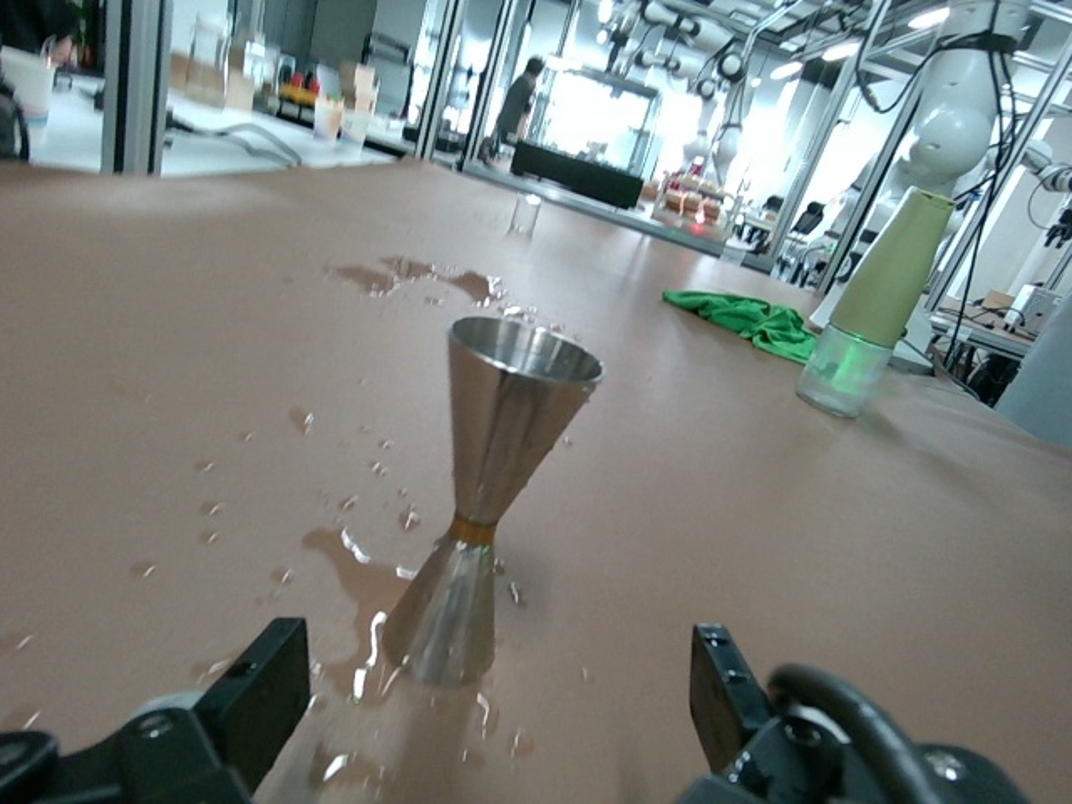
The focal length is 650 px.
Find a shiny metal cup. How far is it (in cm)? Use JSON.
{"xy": [523, 381], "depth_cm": 17.1}
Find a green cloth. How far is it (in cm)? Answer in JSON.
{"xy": [776, 330], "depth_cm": 92.9}
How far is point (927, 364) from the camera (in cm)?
110.3
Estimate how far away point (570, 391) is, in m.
0.18
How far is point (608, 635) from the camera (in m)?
0.27
